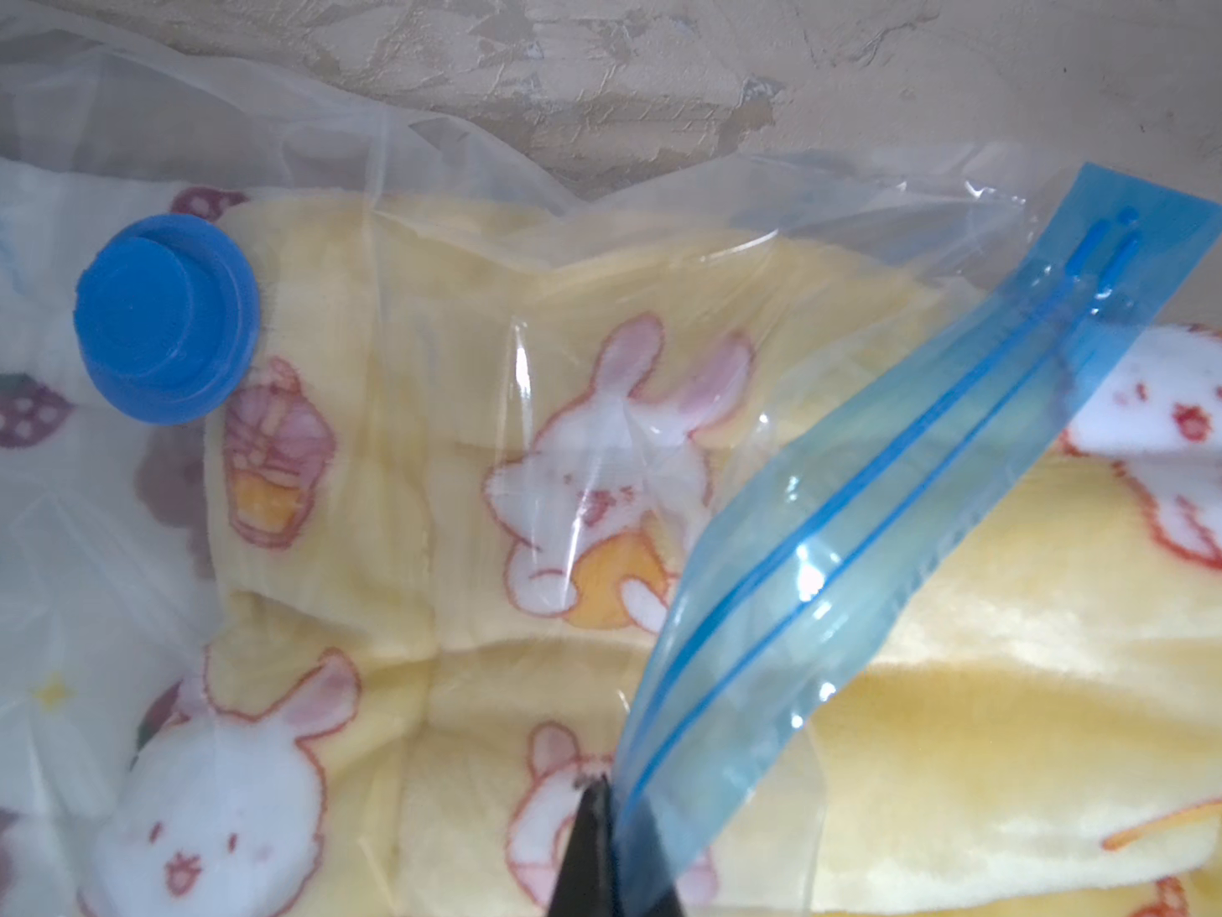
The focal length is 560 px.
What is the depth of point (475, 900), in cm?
16.0
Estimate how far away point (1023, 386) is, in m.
0.125
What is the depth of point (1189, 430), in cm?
12.4
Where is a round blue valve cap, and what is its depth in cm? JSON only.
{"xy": [163, 319], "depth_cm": 17.3}
